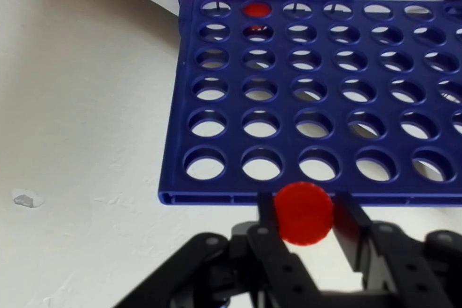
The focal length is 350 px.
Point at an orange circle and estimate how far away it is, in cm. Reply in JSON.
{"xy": [303, 214], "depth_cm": 16.2}
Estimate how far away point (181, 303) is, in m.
0.093
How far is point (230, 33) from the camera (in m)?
0.273
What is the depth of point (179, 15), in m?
0.285
